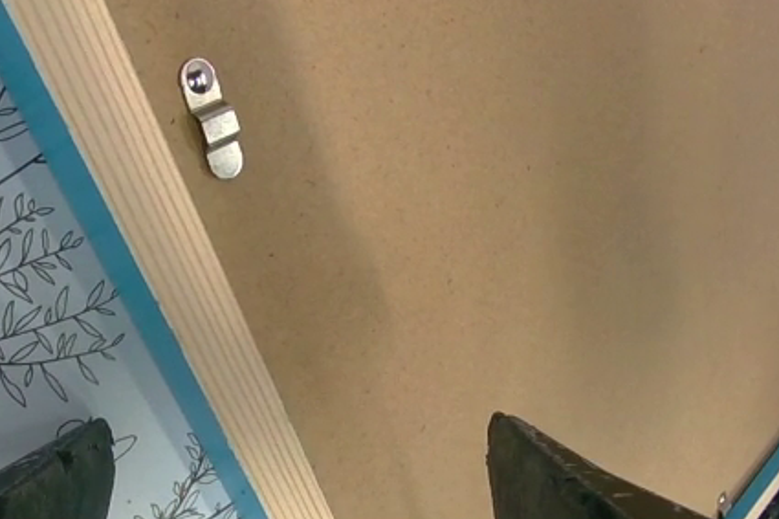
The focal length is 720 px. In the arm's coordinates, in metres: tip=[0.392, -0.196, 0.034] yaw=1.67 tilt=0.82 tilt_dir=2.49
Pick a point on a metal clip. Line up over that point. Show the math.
Metal clip: at (217, 120)
Spot straight below the gripper: (273, 425)
Offset right in the picture ≈ -0.009 m
Offset up in the picture ≈ 0.063 m
Picture right, in the arm's axes = (cos(yaw), sin(yaw)) = (cos(1.67), sin(1.67)) = (-0.099, 0.995)
Picture up, in the arm's axes = (-sin(yaw), cos(yaw)) = (-0.995, -0.099)
Move = offset right × picture right + offset up × picture up = -0.009 × (-0.099, 0.995) + 0.063 × (-0.995, -0.099) = (-0.062, -0.015) m
Target = tip + move = (0.392, -0.196) + (-0.062, -0.015) = (0.330, -0.211) m
Distance to move = √((-0.062)² + (-0.015)²) = 0.064 m
Lined up before moving (within 0.02 m)? 0.064 ≥ 0.02, so no
